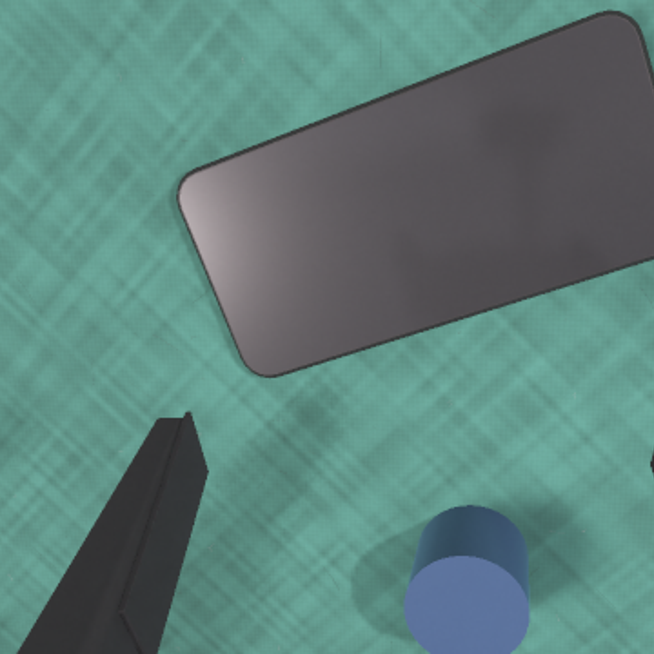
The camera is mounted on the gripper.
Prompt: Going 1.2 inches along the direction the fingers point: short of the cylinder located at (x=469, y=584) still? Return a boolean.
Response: True

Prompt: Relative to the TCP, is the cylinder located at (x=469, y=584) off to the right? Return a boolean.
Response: True

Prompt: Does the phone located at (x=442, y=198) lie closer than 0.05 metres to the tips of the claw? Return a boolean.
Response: False

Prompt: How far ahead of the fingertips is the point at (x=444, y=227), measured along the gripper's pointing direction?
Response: 11.2 centimetres

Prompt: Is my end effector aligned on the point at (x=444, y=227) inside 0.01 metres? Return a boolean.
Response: False

